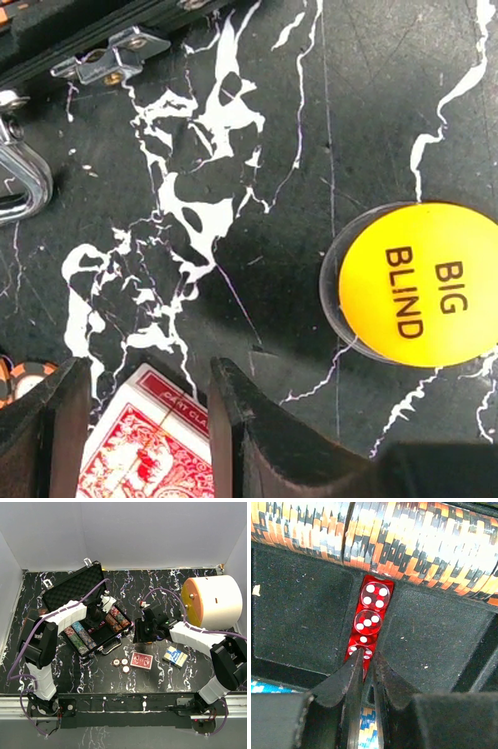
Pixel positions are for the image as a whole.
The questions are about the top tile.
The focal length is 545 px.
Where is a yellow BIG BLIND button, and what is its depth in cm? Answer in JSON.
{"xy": [432, 285], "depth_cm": 15.2}
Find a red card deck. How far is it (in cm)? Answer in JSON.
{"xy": [162, 483], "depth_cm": 20.5}
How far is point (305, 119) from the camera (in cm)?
16.0
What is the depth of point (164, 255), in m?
0.19
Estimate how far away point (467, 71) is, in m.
0.14
